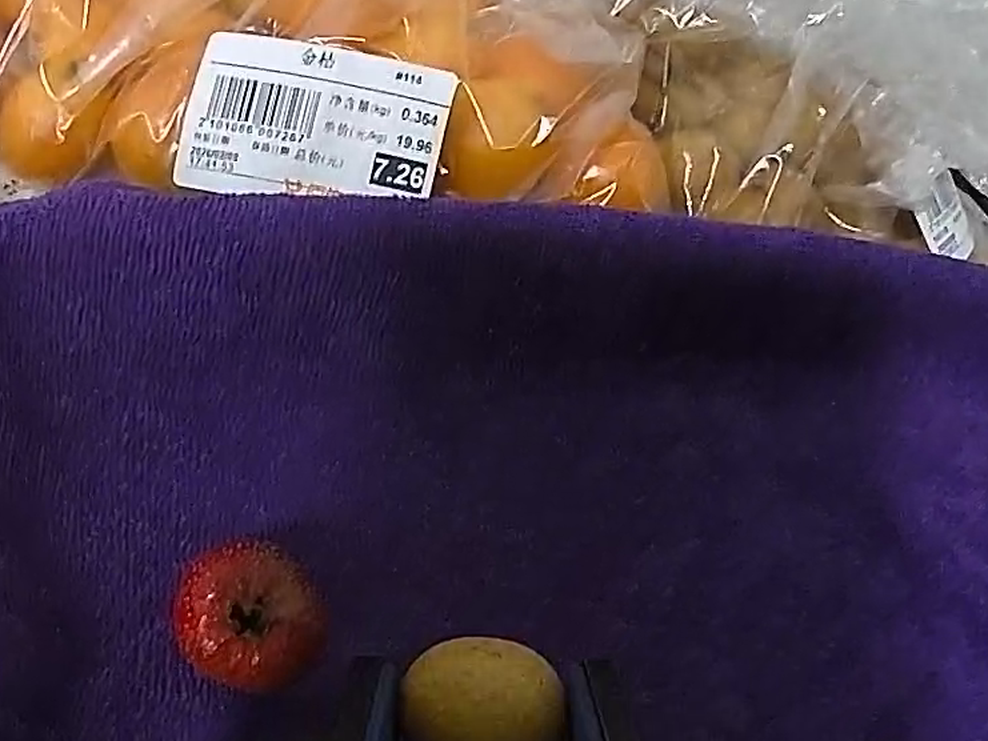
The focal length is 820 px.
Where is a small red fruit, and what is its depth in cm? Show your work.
Position in the image: (246, 615)
Opposite edges: (210, 552), (282, 685)
Size in pixels = √((282 - 210)² + (685 - 552)²) = 151 px
True size ≈ 2.2 cm
Distance from the camera = focal length × true size / size in pixels = 820 × 2.2 / 151 = 11.9 cm
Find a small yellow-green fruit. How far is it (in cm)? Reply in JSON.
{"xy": [478, 711], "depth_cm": 11.2}
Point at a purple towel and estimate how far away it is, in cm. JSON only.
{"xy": [630, 417], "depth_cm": 16.6}
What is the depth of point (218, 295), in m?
0.131
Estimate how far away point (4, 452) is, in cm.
10.8
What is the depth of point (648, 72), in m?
0.206
